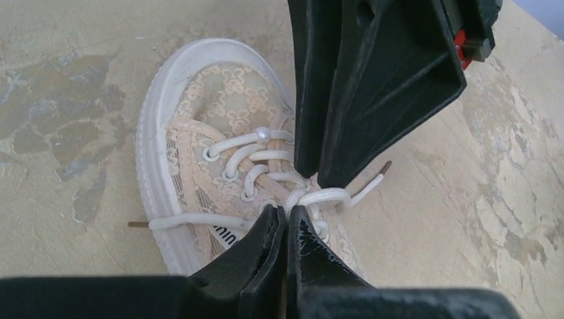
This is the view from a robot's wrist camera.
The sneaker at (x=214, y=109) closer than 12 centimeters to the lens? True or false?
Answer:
False.
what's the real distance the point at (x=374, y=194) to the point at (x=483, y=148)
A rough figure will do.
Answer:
15 centimeters.
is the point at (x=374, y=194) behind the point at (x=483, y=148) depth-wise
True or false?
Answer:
False.
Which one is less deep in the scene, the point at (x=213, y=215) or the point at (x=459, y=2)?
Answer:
The point at (x=459, y=2).
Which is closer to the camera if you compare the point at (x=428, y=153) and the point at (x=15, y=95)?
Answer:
The point at (x=15, y=95).
